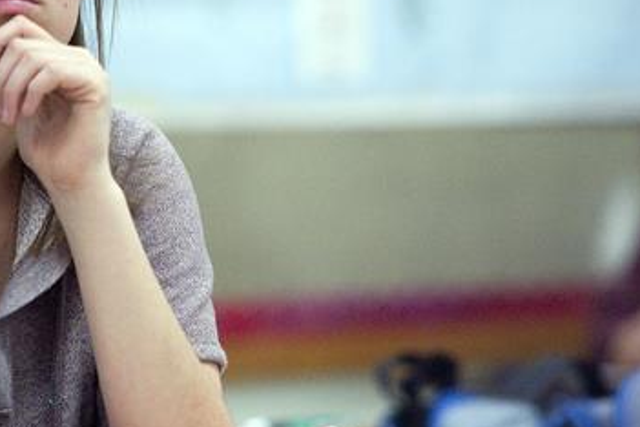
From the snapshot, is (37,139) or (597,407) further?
(597,407)

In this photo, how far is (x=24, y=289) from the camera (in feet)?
9.62

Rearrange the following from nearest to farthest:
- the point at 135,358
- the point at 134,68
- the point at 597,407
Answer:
the point at 135,358 < the point at 597,407 < the point at 134,68

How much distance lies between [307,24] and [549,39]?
0.70 meters

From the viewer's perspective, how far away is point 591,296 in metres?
8.66

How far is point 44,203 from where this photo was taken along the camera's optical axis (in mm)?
3012

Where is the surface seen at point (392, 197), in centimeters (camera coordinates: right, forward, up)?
(18, 844, 4)

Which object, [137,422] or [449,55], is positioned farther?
[449,55]

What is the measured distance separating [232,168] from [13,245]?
16.7 ft

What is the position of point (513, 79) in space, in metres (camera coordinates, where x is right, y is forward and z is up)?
(0.48, 8.59, 0.33)

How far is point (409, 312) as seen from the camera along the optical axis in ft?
27.6

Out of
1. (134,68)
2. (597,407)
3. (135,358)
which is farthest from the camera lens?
(134,68)

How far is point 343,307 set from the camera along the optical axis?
8.30m

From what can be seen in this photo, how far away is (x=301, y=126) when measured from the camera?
8251 mm

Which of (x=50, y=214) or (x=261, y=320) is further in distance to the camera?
(x=261, y=320)

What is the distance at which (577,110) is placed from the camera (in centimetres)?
864

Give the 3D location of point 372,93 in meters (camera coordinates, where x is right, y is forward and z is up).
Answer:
(0.13, 8.39, 0.29)

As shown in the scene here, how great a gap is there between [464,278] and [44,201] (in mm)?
5543

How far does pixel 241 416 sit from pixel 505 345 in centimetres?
86

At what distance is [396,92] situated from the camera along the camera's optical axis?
27.6ft

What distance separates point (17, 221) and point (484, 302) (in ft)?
18.1

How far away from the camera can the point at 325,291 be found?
8.29 meters

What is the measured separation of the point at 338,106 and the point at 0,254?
5.32 meters
